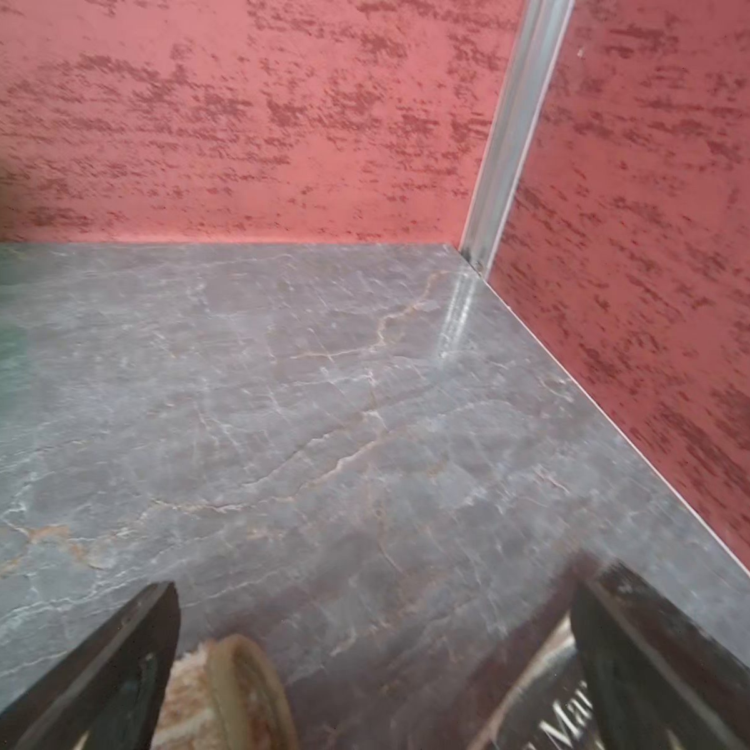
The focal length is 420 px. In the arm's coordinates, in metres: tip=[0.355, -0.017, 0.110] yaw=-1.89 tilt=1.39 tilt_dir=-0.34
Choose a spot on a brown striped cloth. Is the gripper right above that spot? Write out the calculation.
Brown striped cloth: at (232, 689)
Spot straight below the gripper: (345, 749)
Error right in the image ≈ -0.038 m
Error up in the image ≈ 0.002 m
Image right, in the arm's axes = (cos(yaw), sin(yaw)) = (cos(-1.89), sin(-1.89)) = (-0.314, -0.949)
Image up, in the arm's axes = (-sin(yaw), cos(yaw)) = (0.949, -0.314)
Move = error right × image right + error up × image up = -0.038 × (-0.314, -0.949) + 0.002 × (0.949, -0.314) = (0.014, 0.035) m
Goal = tip + move = (0.355, -0.017) + (0.014, 0.035) = (0.369, 0.018) m
Length of the move = √(0.014² + 0.035²) = 0.038 m
Lined up (within 0.02 m)? 0.038 ≥ 0.02, so no
